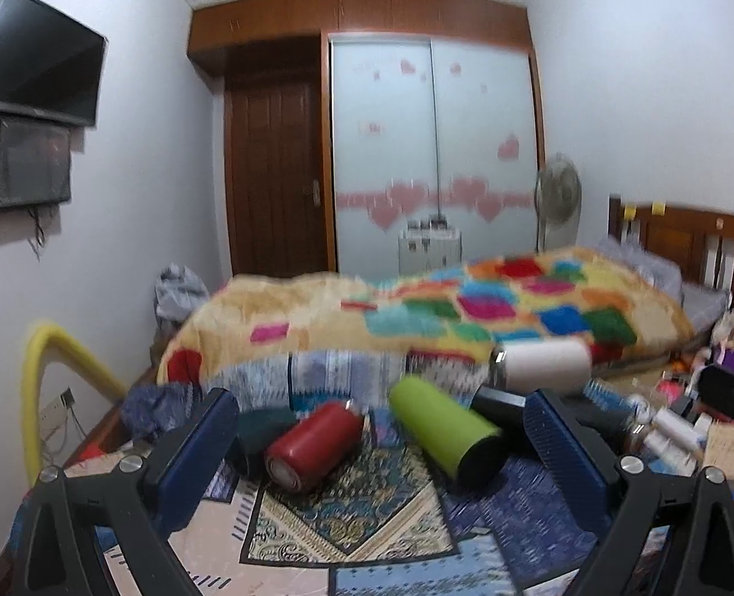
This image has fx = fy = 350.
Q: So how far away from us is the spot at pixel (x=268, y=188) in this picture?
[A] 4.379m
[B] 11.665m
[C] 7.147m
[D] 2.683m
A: [D]
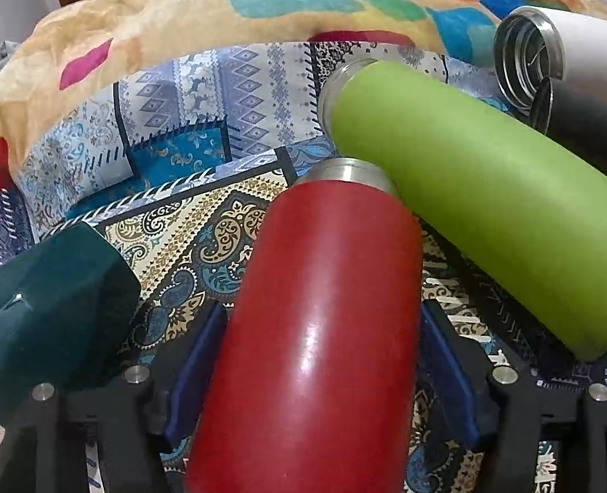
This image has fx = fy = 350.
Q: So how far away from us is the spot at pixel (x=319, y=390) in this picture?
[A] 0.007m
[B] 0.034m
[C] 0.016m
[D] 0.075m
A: [D]
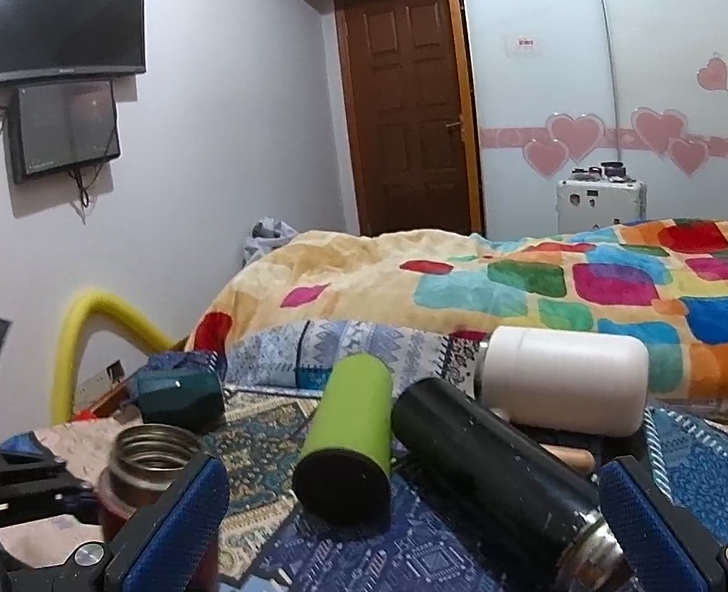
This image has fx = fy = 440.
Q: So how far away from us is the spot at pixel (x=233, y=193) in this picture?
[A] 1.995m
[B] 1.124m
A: [A]
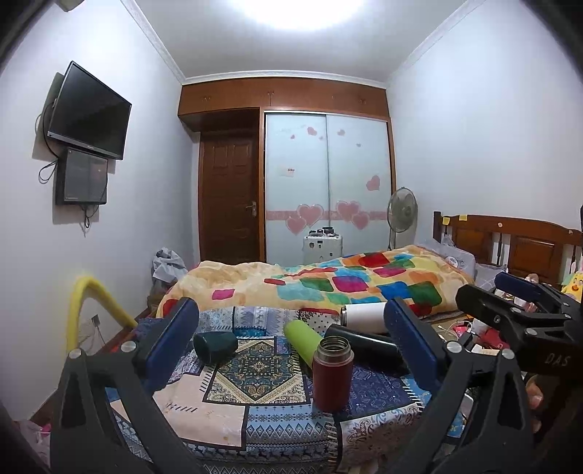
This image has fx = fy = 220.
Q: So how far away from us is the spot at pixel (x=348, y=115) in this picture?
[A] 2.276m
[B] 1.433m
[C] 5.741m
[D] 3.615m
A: [A]
